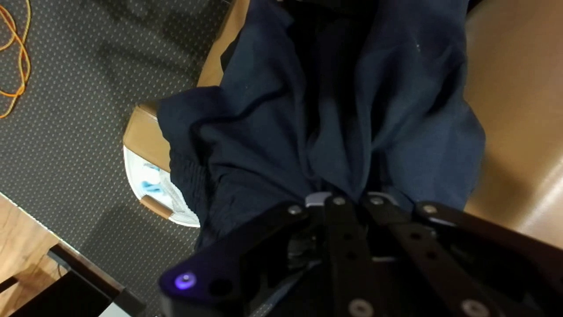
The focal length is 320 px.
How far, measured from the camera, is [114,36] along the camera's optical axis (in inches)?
46.38

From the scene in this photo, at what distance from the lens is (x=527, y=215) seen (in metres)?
0.441

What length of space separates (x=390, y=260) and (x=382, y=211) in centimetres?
2.8

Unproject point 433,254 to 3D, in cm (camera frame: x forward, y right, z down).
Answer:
(9.0, 4.2, 2.6)

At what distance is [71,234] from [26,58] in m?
0.732

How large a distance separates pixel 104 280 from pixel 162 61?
1.007m

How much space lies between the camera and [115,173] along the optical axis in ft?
4.265

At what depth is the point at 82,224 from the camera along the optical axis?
4.529ft

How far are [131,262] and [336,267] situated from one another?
1.524 metres

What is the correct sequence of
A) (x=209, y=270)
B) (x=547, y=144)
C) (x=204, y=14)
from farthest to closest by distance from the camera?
(x=204, y=14), (x=547, y=144), (x=209, y=270)

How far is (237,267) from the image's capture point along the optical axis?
0.302 ft

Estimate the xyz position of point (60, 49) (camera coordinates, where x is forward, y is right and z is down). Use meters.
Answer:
(1.216, -0.840, -0.414)

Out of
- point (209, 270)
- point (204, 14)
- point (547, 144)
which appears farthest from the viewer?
point (204, 14)

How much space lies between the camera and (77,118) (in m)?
1.267

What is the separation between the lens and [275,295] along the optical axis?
0.370 feet

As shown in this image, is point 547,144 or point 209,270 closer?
point 209,270

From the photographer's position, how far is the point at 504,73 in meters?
0.516

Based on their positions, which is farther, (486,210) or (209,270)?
(486,210)

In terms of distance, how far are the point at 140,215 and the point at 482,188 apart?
1239mm

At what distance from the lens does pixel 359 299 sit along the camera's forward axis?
7.1cm

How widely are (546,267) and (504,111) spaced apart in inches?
19.37

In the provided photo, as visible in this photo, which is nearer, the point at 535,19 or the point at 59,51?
the point at 535,19

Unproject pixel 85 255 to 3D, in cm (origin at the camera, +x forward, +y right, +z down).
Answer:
(141.6, -86.8, 42.0)
